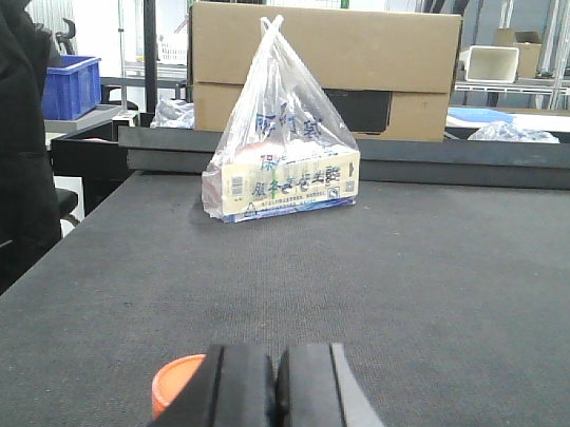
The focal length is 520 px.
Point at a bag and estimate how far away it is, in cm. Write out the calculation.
Pixel: (285, 159)
Edges: (259, 42), (286, 213)
Apparent size = √((286 - 259)² + (213 - 42)²) = 173 px
Actual size ≈ 24.5 cm
Depth = focal length × actual size / apparent size = 520 × 24.5 / 173 = 73.6 cm
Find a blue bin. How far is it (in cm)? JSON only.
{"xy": [69, 85], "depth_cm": 136.9}
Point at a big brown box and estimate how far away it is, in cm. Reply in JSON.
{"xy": [363, 63], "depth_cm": 88.2}
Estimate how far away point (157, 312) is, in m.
0.46
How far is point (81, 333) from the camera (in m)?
0.43
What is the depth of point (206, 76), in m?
0.87
